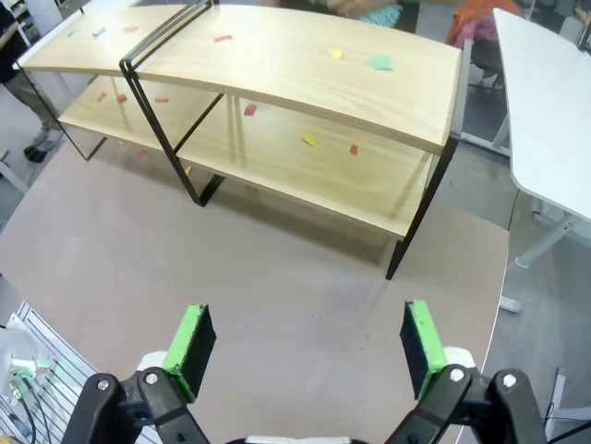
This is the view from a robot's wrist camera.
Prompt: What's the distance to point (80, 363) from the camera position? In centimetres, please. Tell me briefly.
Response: Roughly 65.8 cm.

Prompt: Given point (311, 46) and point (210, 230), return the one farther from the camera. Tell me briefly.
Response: Point (210, 230) lies farther out.

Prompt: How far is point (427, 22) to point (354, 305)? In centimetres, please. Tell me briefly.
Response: It comes to 296.8 cm.

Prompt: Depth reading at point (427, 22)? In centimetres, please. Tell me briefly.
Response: The depth is 246.2 cm.

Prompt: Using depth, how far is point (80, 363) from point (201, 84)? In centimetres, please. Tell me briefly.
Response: Close to 72.2 cm.

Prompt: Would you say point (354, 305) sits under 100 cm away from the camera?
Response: Yes.

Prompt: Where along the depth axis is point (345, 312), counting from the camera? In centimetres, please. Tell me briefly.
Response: 55.5 cm.

